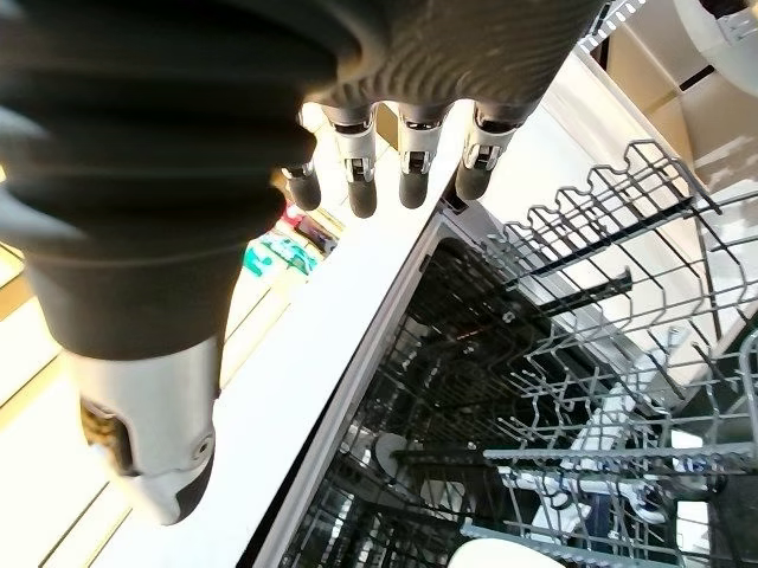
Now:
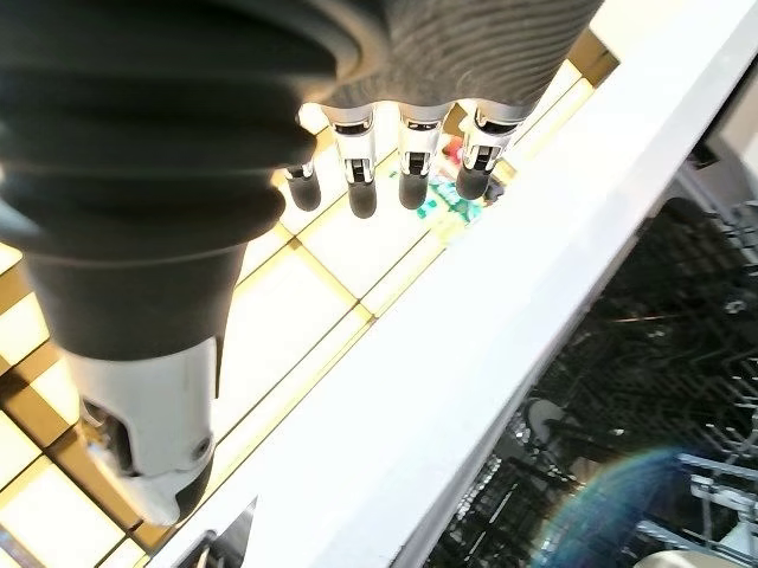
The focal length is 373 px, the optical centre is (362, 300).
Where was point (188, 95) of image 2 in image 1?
on the gripper
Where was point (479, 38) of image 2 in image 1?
on the gripper
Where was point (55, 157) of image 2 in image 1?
on the gripper
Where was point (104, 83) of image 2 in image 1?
on the gripper
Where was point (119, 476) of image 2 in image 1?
on the gripper
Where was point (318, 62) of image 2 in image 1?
on the gripper
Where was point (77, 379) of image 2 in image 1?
on the gripper
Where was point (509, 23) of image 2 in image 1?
on the gripper
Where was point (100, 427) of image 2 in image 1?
on the gripper
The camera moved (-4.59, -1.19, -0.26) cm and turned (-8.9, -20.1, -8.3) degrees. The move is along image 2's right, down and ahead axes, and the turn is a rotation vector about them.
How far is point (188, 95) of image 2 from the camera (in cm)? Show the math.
Match in image 1: it moves with the camera, so can't triangulate
Depth by eye: about 4.5 cm
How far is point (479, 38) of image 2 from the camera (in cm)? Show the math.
Match in image 1: it moves with the camera, so can't triangulate
Depth by eye: about 7.3 cm
